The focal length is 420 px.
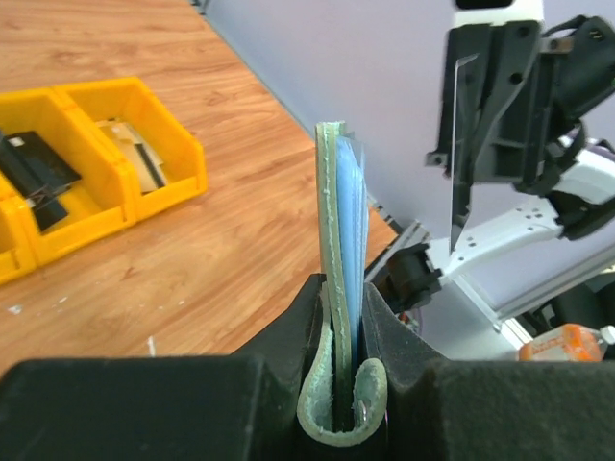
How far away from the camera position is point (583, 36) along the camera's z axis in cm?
29.6

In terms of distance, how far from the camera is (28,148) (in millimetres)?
519

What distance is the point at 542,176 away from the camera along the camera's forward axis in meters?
0.374

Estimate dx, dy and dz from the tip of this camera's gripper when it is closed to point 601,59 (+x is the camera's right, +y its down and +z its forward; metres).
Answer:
(0.207, -0.150, 0.143)

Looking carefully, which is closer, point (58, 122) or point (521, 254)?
point (58, 122)

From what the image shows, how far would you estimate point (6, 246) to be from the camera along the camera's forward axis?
435 millimetres

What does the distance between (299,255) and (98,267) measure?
0.295 meters

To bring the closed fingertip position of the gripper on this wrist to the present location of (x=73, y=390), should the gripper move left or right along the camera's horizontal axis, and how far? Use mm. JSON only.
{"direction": "left", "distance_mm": 33}

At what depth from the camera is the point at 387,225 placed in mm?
933

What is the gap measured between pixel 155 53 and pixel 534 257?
84.4 centimetres

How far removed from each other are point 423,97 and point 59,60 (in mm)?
631

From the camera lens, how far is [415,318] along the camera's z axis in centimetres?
75.2

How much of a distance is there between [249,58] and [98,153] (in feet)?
2.019

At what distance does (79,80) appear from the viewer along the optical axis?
650 mm

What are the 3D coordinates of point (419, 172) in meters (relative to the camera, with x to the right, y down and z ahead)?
(0.249, -0.129, 0.900)

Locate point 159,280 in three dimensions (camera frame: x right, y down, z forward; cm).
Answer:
(-18.3, 6.3, 53.8)

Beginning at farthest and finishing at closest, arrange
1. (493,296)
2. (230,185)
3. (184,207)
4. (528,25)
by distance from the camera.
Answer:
(493,296) > (230,185) > (184,207) > (528,25)

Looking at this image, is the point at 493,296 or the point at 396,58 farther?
the point at 493,296

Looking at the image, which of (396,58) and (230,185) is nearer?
(230,185)

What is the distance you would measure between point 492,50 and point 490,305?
0.783m

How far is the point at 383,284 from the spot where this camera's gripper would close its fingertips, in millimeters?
545

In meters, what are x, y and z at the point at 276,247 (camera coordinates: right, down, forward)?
(-0.048, 0.027, 0.674)

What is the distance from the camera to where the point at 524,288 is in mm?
865

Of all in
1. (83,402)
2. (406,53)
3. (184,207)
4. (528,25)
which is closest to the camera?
(83,402)

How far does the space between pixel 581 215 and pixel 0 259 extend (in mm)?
681

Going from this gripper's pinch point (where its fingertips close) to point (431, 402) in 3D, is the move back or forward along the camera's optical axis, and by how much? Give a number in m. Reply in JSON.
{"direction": "back", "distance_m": 0.117}

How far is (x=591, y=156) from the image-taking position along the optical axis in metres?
0.444
